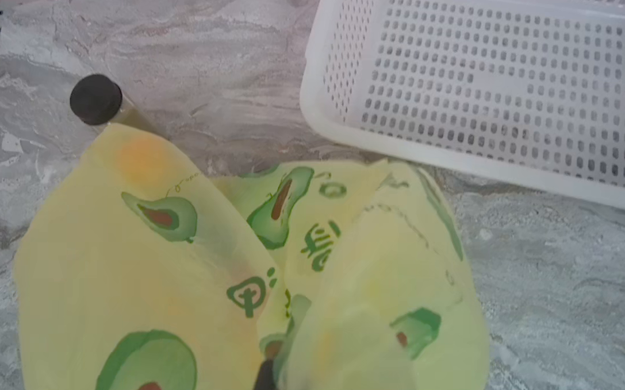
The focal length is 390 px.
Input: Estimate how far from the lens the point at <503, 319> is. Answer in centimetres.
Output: 35.9
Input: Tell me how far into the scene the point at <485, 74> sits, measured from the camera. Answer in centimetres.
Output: 40.7
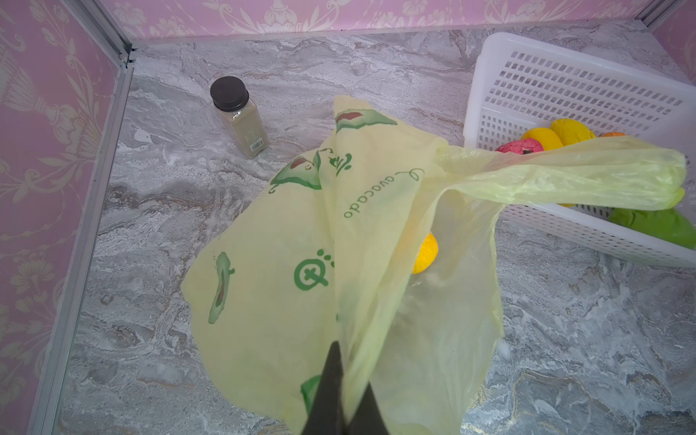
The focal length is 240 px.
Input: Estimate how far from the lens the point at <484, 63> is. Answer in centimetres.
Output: 34.9
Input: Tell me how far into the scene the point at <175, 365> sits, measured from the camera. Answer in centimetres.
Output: 28.7
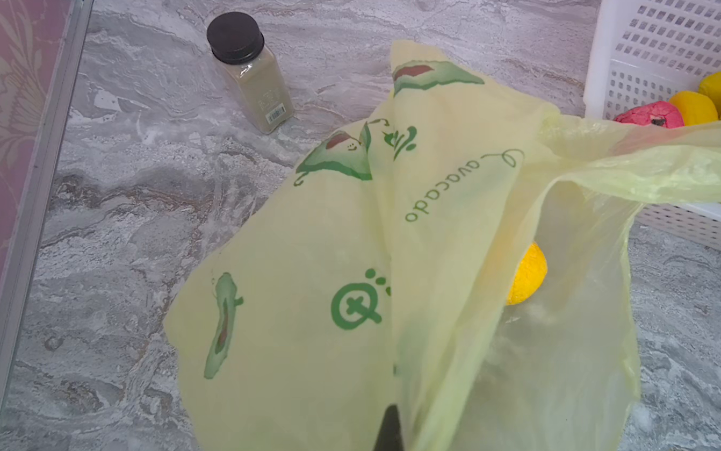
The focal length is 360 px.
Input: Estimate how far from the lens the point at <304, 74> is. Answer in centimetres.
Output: 42.8
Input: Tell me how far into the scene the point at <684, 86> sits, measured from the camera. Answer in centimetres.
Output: 39.2
